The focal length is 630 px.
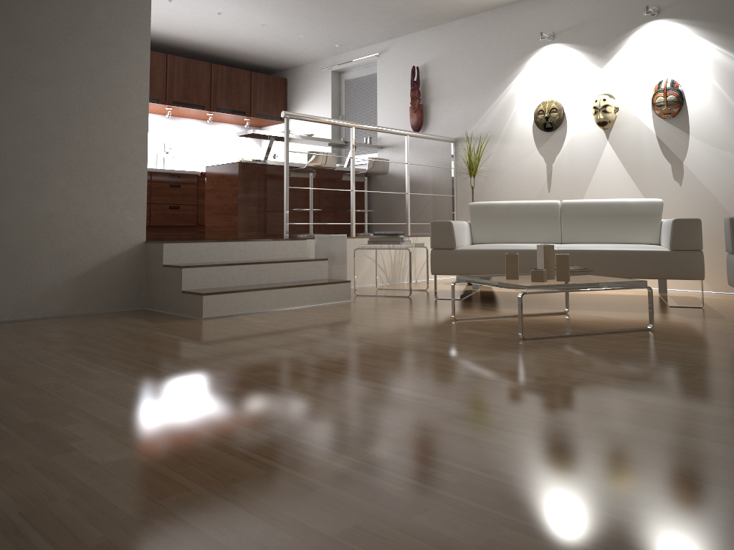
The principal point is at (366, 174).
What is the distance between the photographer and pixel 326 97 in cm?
837

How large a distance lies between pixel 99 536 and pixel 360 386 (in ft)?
3.64

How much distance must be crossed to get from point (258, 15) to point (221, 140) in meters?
2.67

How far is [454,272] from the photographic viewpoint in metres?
4.47

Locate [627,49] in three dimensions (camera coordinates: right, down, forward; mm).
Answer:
(2298, -1102, 5535)

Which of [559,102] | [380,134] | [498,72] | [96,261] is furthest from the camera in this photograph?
[380,134]

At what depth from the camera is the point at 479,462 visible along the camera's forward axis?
1.41 meters

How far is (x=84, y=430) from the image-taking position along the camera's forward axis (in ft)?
5.43

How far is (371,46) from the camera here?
7.82 metres

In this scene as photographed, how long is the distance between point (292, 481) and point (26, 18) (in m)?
3.53

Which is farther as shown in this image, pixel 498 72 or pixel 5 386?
pixel 498 72

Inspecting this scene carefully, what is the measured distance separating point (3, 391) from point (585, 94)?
5127 millimetres

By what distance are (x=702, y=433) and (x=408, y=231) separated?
4.61 meters

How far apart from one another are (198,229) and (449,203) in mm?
3207

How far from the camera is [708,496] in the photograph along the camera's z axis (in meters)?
1.22

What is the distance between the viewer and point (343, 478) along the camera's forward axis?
1324 mm

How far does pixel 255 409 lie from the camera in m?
1.84

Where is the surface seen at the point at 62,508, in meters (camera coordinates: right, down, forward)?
(-0.58, 0.63, 1.19)

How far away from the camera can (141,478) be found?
1.33 m

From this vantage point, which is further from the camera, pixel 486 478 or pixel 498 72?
pixel 498 72

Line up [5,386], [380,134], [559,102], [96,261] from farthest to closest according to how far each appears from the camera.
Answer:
[380,134] → [559,102] → [96,261] → [5,386]

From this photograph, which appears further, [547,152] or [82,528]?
[547,152]

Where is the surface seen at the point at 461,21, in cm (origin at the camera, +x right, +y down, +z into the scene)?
(103, -168, 685)
